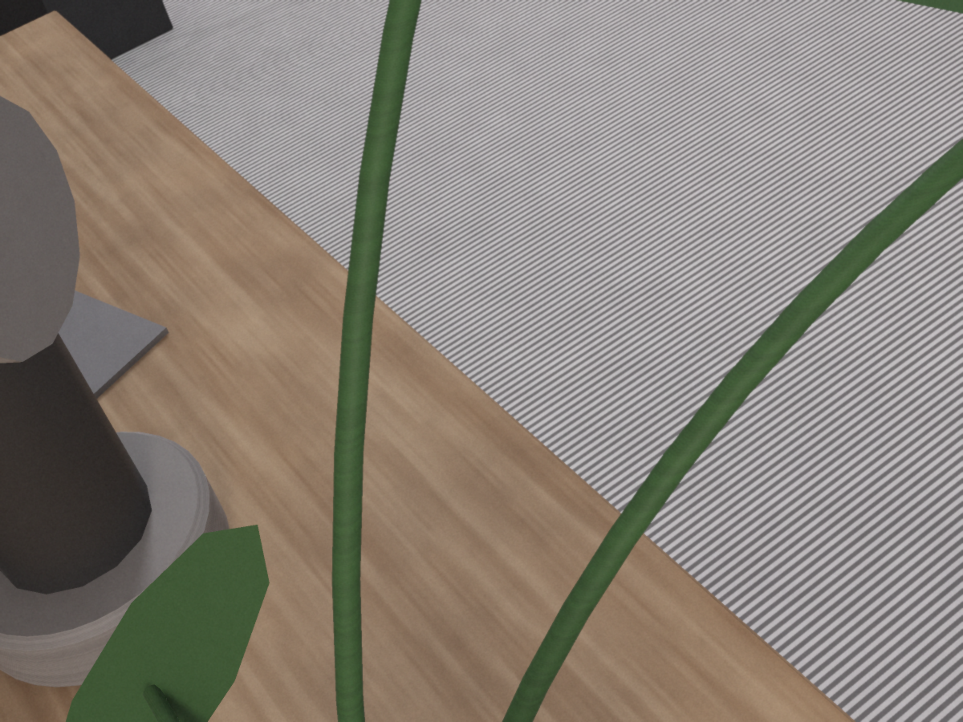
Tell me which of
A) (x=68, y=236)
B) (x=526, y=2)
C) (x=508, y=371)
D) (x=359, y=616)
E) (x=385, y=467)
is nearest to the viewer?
(x=359, y=616)

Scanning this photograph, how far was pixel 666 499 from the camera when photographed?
16.7cm

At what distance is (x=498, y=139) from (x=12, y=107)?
5.859ft

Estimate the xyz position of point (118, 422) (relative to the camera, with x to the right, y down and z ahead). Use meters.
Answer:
(-0.181, 0.031, 0.634)

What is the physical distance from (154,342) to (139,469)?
0.130 metres

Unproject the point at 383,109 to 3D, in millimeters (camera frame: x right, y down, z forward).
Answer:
(-12, -31, 157)

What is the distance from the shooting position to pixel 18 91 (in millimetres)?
907

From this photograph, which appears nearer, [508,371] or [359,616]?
[359,616]

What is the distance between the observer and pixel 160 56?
263.2 cm

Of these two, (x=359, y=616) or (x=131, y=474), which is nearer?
(x=359, y=616)

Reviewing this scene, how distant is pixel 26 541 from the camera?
0.492 meters

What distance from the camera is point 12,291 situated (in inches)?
16.54

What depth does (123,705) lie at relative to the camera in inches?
11.24

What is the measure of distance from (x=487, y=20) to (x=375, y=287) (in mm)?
2406

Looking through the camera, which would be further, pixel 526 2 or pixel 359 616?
pixel 526 2

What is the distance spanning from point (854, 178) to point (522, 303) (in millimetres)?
542

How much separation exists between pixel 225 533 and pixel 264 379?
0.373 metres

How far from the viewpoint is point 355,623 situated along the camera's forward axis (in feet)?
0.578

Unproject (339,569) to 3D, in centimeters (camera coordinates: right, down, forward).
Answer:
(-1.9, 2.8, 17.3)

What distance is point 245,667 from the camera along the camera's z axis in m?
0.513

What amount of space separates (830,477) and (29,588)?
46.42 inches

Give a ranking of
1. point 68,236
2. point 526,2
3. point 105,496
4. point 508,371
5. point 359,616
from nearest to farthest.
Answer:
point 359,616, point 68,236, point 105,496, point 508,371, point 526,2

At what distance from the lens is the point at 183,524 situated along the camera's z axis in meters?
0.528
